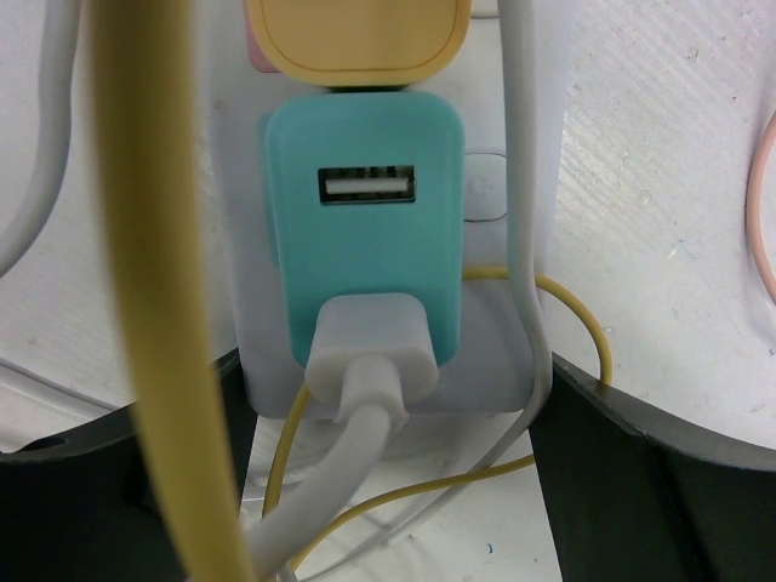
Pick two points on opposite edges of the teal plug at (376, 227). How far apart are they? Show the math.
Physical size ~ 3.8 cm
Endpoints: (269, 227), (462, 227)
Size in the image = 462 - 269 = 193 px
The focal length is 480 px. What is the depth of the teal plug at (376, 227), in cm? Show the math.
Distance = focal length * physical size / size in the image = 480 * 3.8 / 193 = 9.5 cm
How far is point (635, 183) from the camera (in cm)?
12.8
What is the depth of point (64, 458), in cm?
6.1
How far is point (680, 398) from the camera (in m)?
0.15
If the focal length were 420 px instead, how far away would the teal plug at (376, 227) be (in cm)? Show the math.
Distance = focal length * physical size / size in the image = 420 * 3.8 / 193 = 8.3 cm
